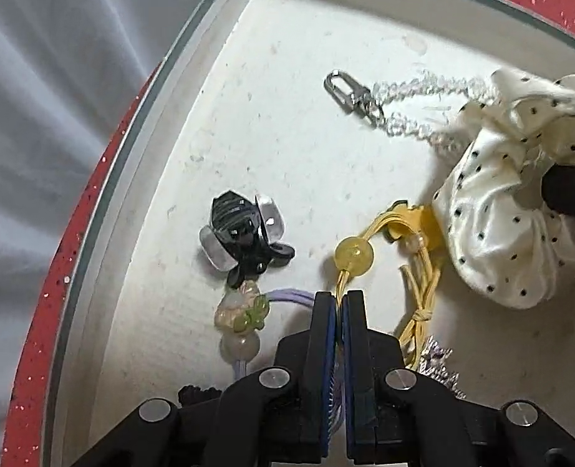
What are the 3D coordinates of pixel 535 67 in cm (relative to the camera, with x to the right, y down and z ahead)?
(12.7, -8.6, 15.6)

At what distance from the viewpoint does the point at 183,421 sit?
0.070 m

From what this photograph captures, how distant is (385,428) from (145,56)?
493 millimetres

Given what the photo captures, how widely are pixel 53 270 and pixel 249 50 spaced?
13.6 cm

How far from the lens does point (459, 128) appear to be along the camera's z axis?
0.152m

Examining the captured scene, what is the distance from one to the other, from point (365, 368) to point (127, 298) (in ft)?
0.341

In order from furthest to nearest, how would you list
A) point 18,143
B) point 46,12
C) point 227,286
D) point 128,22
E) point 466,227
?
point 128,22, point 18,143, point 46,12, point 227,286, point 466,227

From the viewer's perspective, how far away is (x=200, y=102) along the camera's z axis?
160mm

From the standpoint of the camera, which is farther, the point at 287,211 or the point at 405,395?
the point at 287,211

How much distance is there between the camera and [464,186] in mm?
124

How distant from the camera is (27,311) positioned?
47.1 centimetres

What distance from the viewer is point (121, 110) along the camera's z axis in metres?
0.481

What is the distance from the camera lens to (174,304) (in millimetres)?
144

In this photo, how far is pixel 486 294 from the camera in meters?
0.121

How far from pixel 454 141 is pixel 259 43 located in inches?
3.93

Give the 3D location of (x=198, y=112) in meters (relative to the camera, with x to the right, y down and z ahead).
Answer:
(-0.040, -0.052, 0.159)

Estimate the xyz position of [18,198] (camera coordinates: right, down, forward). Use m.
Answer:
(-0.324, -0.033, 0.377)

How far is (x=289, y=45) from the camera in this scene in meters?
0.164

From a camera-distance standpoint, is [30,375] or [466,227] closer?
[466,227]

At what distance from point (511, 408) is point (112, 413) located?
14.6 centimetres

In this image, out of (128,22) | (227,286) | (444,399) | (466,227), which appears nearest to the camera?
(444,399)

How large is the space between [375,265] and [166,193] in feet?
0.289

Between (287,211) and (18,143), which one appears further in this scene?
(18,143)
